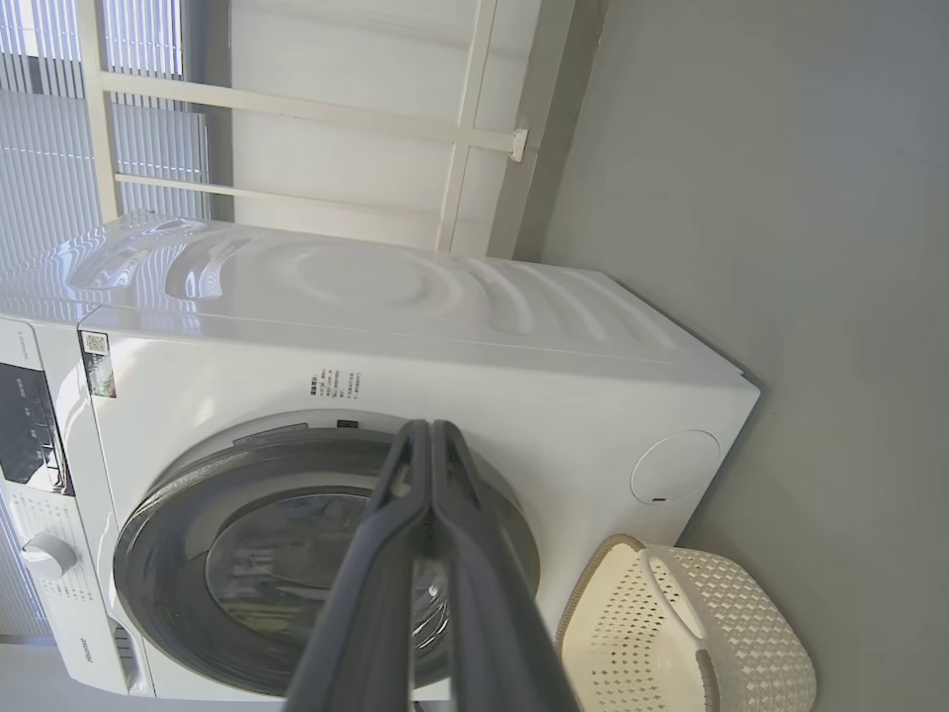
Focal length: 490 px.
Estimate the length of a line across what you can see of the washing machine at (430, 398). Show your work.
True size ≈ 78.7 cm
Endpoints: (6, 506), (687, 333)
Apparent size = √((687 - 6)² + (506 - 333)²) = 703 px
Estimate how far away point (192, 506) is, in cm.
45.7
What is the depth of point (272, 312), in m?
0.473
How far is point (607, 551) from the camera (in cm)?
57.5
